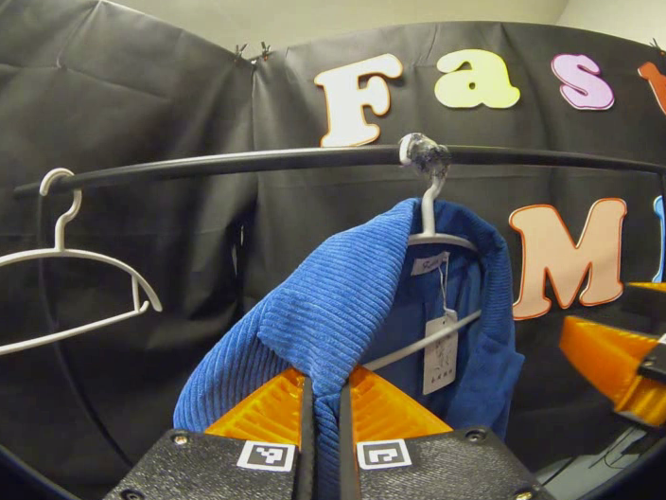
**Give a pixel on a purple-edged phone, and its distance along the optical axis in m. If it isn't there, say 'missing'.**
missing

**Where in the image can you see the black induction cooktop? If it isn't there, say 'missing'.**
missing

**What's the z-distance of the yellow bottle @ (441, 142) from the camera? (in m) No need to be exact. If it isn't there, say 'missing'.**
missing

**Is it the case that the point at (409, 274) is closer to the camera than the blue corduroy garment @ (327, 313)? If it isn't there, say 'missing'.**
No

